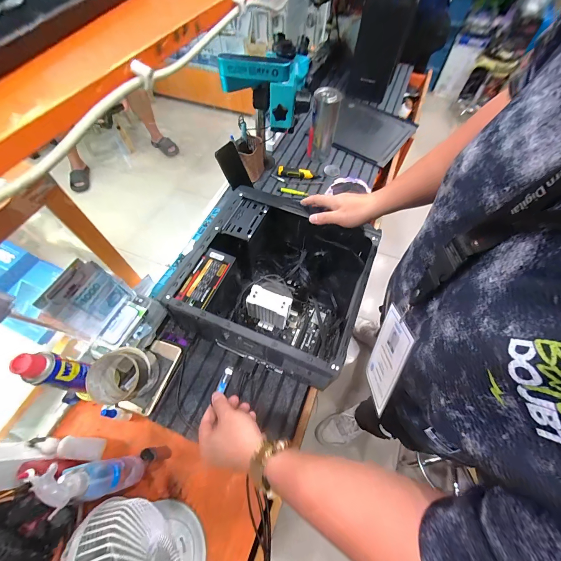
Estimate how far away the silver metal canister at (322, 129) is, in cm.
88.6
